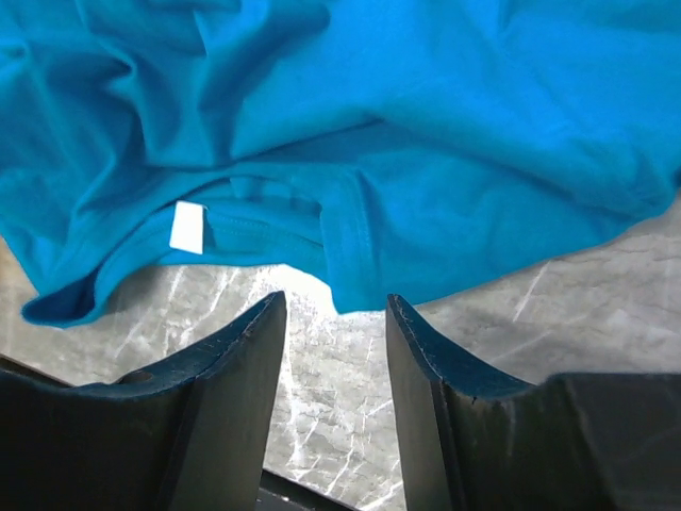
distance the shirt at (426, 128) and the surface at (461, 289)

2.9 in

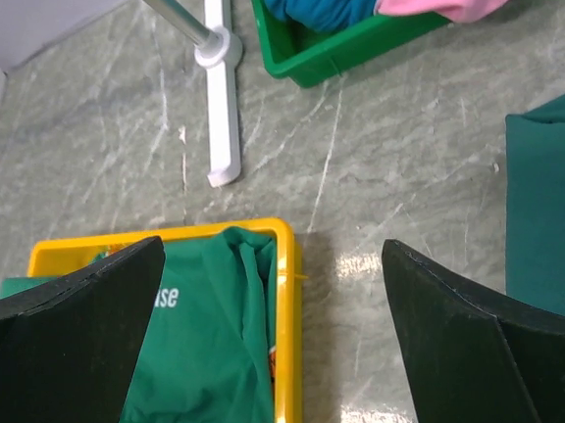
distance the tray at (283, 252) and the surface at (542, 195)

7.9 in

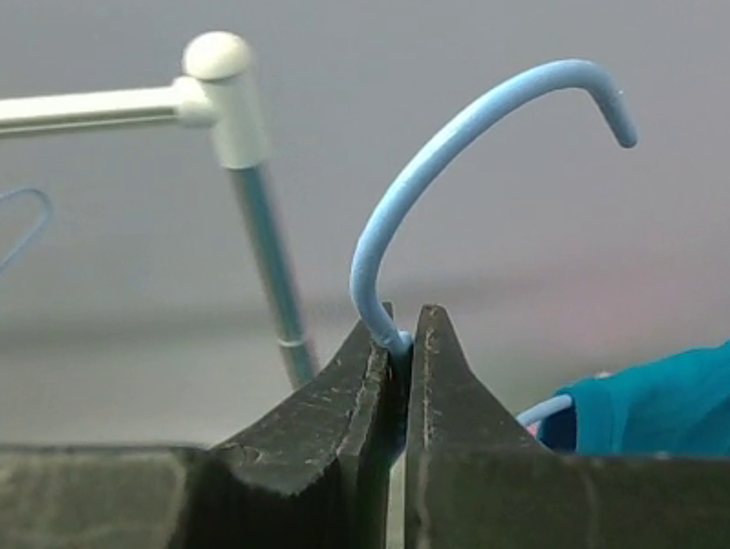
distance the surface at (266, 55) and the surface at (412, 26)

4.7 in

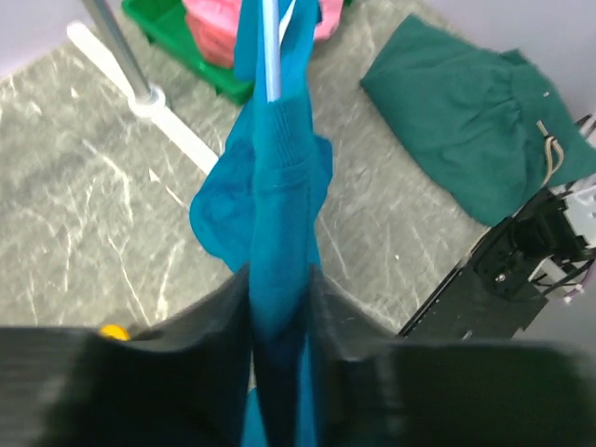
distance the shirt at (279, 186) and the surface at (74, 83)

24.8 in

